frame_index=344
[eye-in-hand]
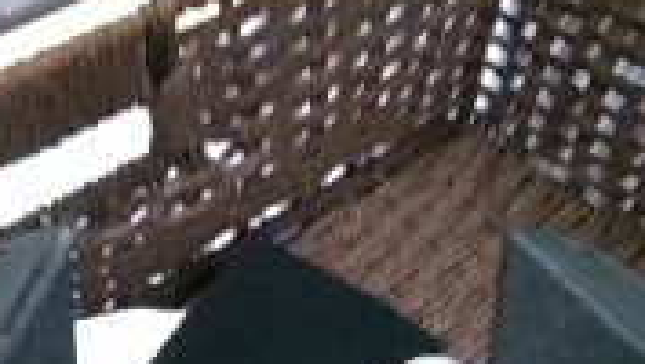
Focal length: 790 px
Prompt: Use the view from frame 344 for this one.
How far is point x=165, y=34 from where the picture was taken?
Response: 217 mm

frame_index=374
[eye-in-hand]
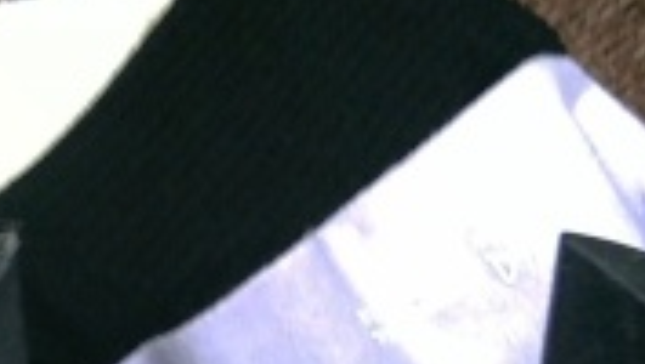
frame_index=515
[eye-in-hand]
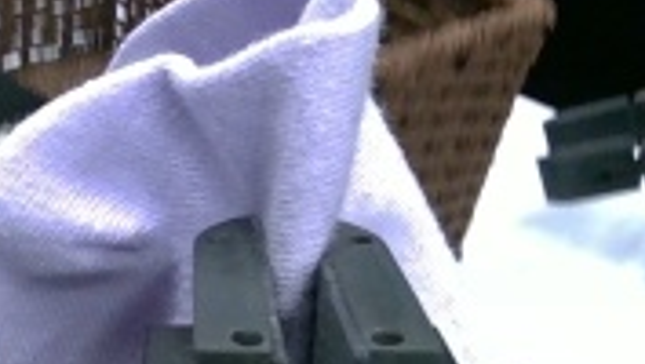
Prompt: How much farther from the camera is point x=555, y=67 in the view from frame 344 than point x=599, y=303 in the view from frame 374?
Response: 215 mm

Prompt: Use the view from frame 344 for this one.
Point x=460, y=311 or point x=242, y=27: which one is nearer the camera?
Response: point x=242, y=27

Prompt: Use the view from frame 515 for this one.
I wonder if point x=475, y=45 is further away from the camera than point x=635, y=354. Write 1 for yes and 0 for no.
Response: 0

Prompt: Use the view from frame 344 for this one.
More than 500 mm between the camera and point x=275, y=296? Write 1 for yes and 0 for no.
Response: 0

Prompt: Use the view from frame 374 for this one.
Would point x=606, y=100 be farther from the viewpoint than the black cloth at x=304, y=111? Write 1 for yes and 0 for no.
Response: 1

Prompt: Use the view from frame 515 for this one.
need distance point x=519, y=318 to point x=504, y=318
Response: 7 mm

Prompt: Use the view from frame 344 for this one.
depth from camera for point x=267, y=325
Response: 236 mm

